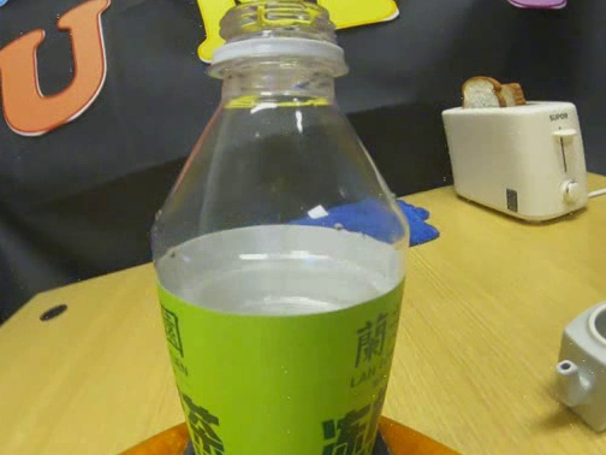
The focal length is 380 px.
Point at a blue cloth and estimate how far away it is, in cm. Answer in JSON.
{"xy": [357, 216], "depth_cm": 7.7}
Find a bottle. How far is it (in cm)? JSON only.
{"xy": [283, 228], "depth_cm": 7.4}
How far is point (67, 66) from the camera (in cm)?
51.1
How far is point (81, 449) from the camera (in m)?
0.225
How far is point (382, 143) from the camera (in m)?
0.551
